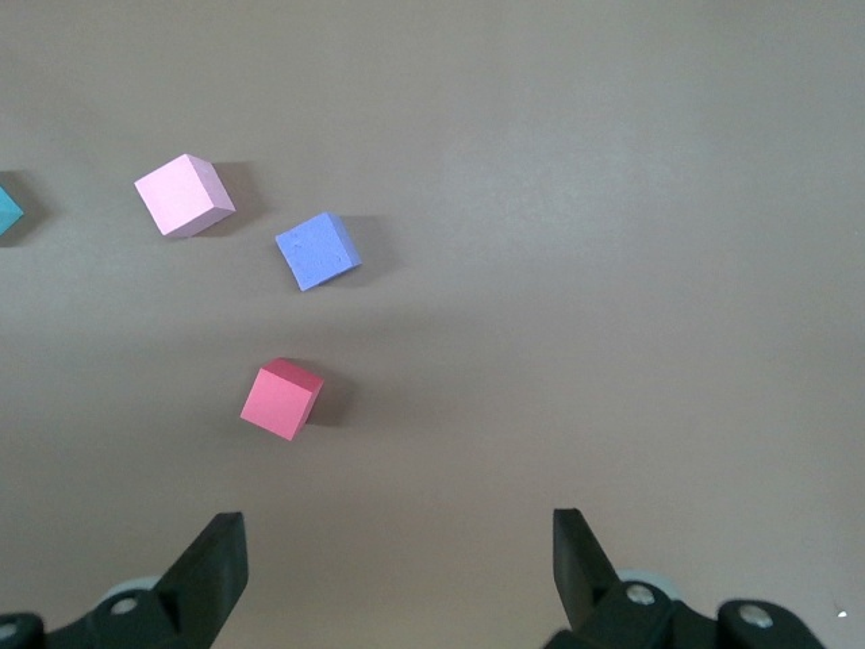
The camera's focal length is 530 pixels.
> Would the gripper have to move left or right to meet the light blue cube at [316, 249]?
left
> How far forward, along the gripper's axis, is the light blue cube at [316, 249] from the tips of the jaws, in mm? Digits only.
368
> From what the wrist cam shows, up or down to be dead-on the light blue cube at [316, 249]?
up
